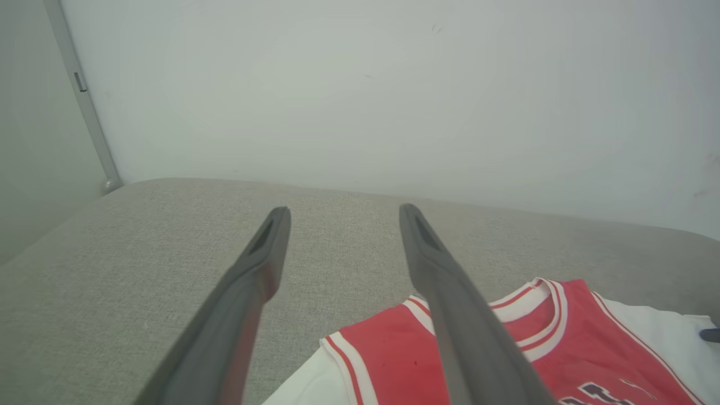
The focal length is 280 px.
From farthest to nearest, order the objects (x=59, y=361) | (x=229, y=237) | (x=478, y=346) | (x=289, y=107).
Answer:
(x=289, y=107)
(x=229, y=237)
(x=59, y=361)
(x=478, y=346)

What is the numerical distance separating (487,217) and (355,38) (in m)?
0.373

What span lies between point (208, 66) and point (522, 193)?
704 mm

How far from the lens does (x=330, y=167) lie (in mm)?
604

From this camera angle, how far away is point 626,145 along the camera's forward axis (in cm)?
56.6

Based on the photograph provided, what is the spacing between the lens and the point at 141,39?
483 mm

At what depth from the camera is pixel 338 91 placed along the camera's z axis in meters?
0.525

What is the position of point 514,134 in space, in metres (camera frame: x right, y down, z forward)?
(0.318, -0.121, 0.558)

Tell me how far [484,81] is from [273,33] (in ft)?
1.279

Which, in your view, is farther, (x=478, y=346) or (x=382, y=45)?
(x=382, y=45)

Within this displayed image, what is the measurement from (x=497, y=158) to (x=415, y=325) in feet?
1.536

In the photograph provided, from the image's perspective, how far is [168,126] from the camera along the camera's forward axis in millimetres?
569

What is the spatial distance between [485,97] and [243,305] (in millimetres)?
570

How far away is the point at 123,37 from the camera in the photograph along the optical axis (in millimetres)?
481

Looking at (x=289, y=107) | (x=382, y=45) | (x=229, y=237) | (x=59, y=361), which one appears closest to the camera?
(x=59, y=361)

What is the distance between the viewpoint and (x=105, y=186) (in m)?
0.596

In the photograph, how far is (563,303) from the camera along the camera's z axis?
26.0cm

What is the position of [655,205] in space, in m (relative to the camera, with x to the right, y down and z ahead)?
(0.726, 0.027, 0.640)

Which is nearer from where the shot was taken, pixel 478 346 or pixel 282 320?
pixel 478 346

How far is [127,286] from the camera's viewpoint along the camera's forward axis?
251 mm

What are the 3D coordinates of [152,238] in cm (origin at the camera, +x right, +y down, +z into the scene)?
(-23.4, 5.1, 30.9)

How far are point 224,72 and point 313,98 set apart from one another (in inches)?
6.71

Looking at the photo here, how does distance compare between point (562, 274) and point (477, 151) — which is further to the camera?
point (477, 151)
